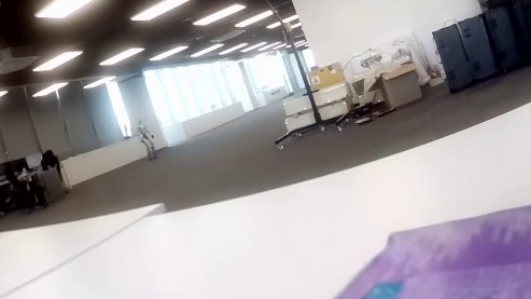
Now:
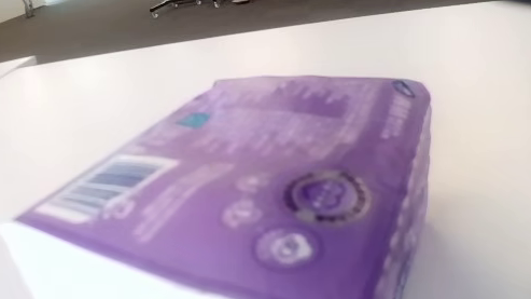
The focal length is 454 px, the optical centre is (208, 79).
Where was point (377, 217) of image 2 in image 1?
out of view
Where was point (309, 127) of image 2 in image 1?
[524, 282]
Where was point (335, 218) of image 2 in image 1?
out of view
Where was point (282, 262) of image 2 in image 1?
out of view
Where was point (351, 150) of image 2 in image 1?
out of view
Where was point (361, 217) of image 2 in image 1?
out of view
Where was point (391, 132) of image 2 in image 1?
out of view
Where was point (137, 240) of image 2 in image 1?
out of view
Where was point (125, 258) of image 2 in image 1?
out of view
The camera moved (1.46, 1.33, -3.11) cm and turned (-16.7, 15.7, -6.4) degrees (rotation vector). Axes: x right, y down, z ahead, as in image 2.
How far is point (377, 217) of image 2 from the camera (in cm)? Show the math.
In image 1: out of view, so can't triangulate
Depth ~ 8.4 cm
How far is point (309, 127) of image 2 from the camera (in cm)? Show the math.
In image 1: (524, 282)
Lens distortion: too large to triangulate
Depth ~ 12.6 cm
